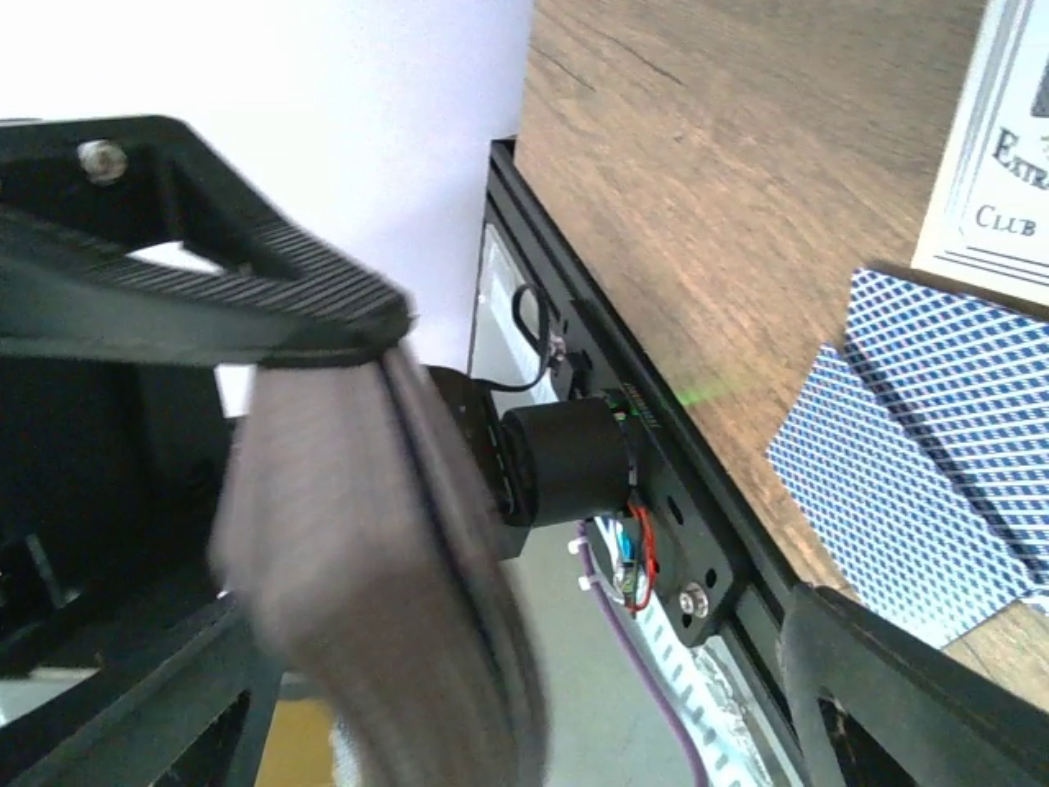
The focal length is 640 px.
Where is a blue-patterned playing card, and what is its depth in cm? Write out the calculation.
Pixel: (920, 556)
Opposite edges: (791, 409), (978, 623)
Apparent span = √((978 − 791)² + (623 − 409)²) = 284 px
Actual span ≈ 8.4 cm
Distance = focal length × actual span / apparent span = 640 × 8.4 / 284 = 18.9 cm
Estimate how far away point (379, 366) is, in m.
0.081
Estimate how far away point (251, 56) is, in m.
0.429
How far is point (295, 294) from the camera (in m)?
0.084
